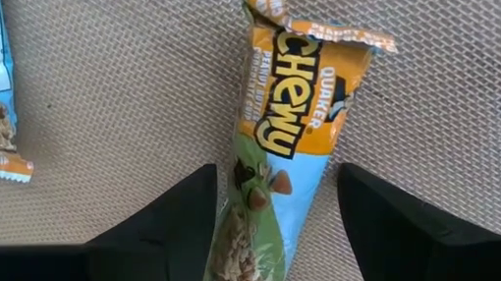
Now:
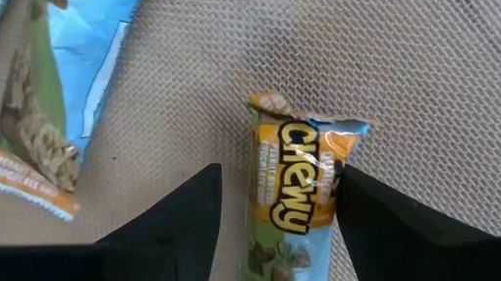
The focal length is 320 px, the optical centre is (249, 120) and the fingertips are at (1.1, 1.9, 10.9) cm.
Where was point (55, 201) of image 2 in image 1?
[8, 168]
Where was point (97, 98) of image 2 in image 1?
out of view
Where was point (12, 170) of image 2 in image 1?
out of view
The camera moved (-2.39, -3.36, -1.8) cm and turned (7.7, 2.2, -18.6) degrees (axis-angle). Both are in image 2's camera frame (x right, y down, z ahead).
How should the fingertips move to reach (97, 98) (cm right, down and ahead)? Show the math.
In image 1: out of view, so can't triangulate
Estimated depth ≈ 11.3 cm
Right of the camera = (x − centre x) × depth ÷ focal length = (97 − 249) × 11.3 ÷ 320 = -5.4 cm
Down from the camera = (y − centre y) × depth ÷ focal length = (98 − 120) × 11.3 ÷ 320 = -0.8 cm
From the fingertips = (right, down, depth) − fingertips = (-5.4, -0.8, 11.3) − (1.1, 1.9, 10.9) = (-6.5, -2.7, 0.4) cm
Is that point where the fingertips would close? no
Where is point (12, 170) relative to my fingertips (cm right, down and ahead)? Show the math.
In image 1: out of view, so can't triangulate
Estimated depth ≈ 12.4 cm
Right of the camera = (x − centre x) × depth ÷ focal length = (12 − 249) × 12.4 ÷ 320 = -9.2 cm
Down from the camera = (y − centre y) × depth ÷ focal length = (170 − 120) × 12.4 ÷ 320 = 1.9 cm
From the fingertips = (right, down, depth) − fingertips = (-9.2, 1.9, 12.4) − (1.1, 1.9, 10.9) = (-10.3, 0.0, 1.5) cm
Is that point where the fingertips would close? no
